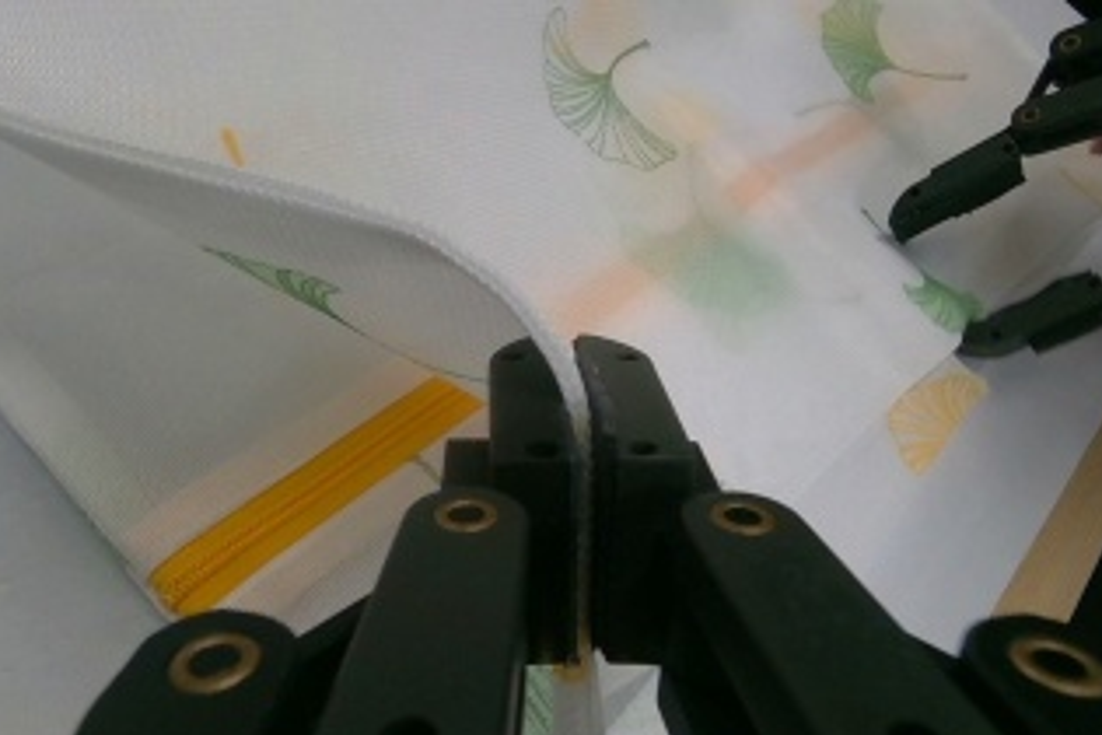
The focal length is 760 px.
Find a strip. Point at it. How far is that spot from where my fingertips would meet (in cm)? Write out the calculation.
Where the fingertips would meet: at (544, 387), depth ≈ 10.8 cm
Strip: at (197, 575), depth ≈ 13.8 cm
Ahead = object depth - fingertip depth = 13.8 - 10.8 = 3.0 cm
Right of the fingertips ≈ -6.2 cm
Down from the fingertips ≈ 3.3 cm
Distance = √(ahead² + right² + down²) = √(3.0² + (-6.2)² + 3.3²) = 7.6 cm
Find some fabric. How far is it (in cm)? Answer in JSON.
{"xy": [257, 330], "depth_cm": 16.4}
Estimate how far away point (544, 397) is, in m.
0.10
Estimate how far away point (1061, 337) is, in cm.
23.1
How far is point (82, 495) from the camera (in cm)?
13.7
